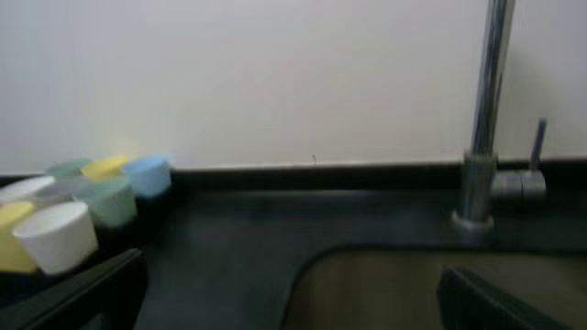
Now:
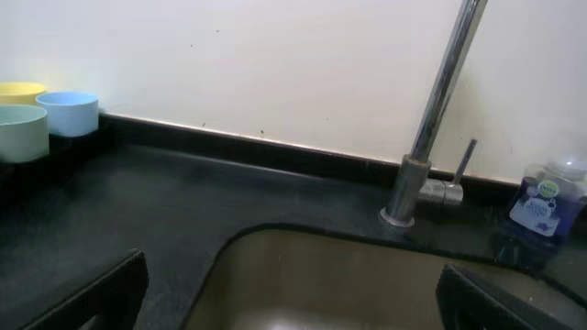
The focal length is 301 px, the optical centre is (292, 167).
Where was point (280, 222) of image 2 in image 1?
[348, 243]
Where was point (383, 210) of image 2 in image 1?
[455, 214]
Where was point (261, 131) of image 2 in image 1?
[313, 156]
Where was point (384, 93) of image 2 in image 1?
[429, 93]
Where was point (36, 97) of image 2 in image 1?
[120, 168]
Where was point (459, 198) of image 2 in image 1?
[542, 186]
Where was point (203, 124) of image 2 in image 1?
[258, 161]
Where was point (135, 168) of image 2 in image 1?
[207, 213]
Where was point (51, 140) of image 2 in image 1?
[137, 203]
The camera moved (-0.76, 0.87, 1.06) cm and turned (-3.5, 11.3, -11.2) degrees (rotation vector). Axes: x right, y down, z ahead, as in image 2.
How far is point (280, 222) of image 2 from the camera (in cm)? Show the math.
Match in image 1: (348, 243)
Lens distortion: small
Corrected for the turn = (348, 243) rotated by (3.5, -11.3, 11.2) degrees = (274, 226)
Shift in x = 274 − 280 = -6 px, too small to triangulate
Estimated depth ≈ 38.7 cm
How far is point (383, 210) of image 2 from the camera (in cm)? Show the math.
Match in image 1: (455, 214)
Lens distortion: small
Corrected for the turn = (455, 214) rotated by (3.5, -11.3, 11.2) degrees = (375, 215)
Shift in x = 375 − 383 = -8 px, too small to triangulate
Estimated depth ≈ 43.4 cm
